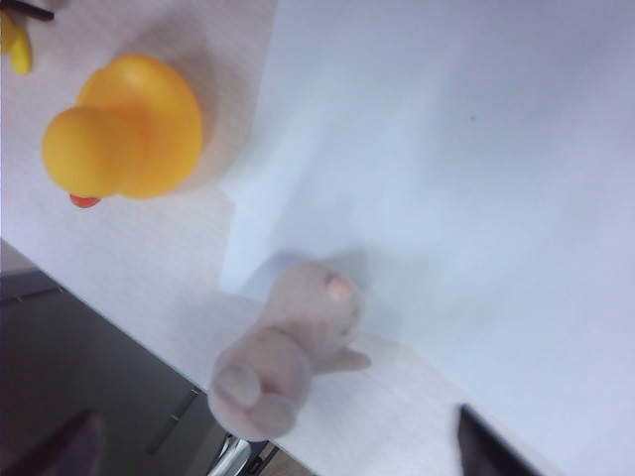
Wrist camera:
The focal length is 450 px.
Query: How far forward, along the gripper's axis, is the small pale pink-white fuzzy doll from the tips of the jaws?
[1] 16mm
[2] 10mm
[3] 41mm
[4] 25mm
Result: 3
